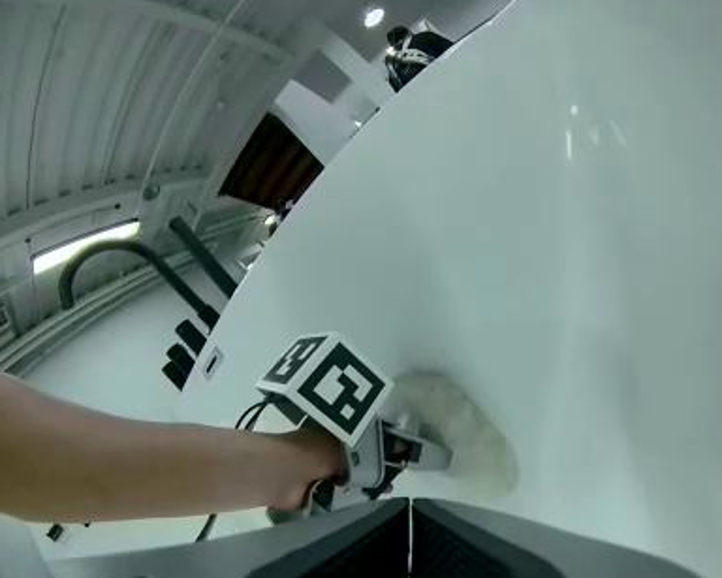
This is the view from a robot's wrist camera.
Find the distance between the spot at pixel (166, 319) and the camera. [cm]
346.0 cm
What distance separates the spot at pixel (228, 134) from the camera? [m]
3.021 m
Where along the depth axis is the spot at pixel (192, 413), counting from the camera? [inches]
22.2 in
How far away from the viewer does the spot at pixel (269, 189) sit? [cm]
409.1 cm
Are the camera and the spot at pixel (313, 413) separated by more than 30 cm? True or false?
false
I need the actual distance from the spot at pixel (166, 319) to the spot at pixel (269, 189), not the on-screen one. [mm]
2197 mm
